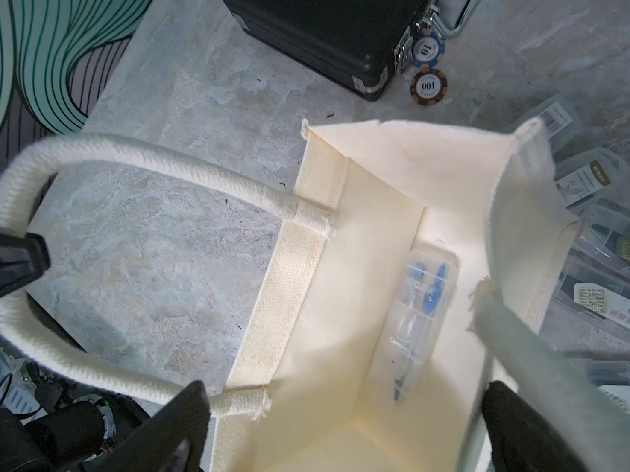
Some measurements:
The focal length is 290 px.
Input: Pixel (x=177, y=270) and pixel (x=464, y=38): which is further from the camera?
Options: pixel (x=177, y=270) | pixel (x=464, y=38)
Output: pixel (x=177, y=270)
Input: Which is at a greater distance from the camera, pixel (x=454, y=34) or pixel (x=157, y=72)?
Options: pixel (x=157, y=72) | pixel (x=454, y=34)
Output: pixel (x=157, y=72)
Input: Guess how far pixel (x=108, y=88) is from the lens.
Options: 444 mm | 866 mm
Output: 444 mm
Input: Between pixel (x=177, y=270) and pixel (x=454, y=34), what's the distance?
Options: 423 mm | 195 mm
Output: 423 mm
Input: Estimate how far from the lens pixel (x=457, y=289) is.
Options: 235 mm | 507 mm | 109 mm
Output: 235 mm
